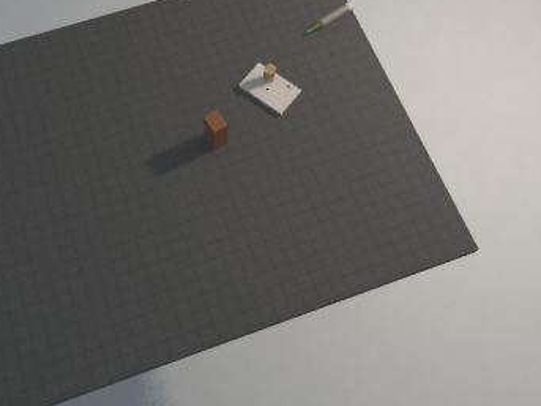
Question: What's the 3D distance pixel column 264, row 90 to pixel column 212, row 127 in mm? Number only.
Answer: 173

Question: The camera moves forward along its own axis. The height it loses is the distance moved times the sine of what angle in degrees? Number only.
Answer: 70

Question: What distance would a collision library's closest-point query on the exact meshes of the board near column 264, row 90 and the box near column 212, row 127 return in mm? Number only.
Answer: 103

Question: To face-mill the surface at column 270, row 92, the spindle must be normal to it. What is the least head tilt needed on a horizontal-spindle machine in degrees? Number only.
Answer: 89

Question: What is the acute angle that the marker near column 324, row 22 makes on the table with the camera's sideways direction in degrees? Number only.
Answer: 37

